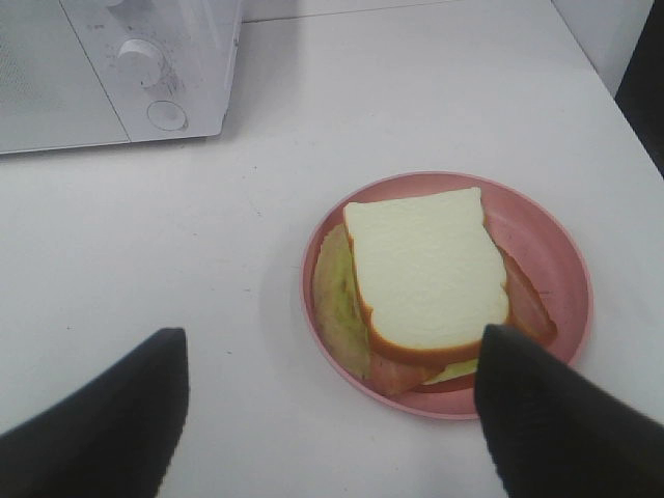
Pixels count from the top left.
Depth to pixel [167, 149], please. Use centimeters. Roughly is fine. Digits only. -> 54
closest to cam between pixel [252, 134] and pixel [416, 438]? -> pixel [416, 438]
Tell me if pixel [372, 177] is beyond 22 cm from the camera. Write 1 for yes and 0 for no. -> 1
How far away does pixel [154, 379] sit from the point where this was shot? Use centimeters. Roughly is fine. Digits only. -> 10
I'm trying to tell which is farther from the camera, pixel [1, 73] or pixel [160, 146]. -> pixel [160, 146]
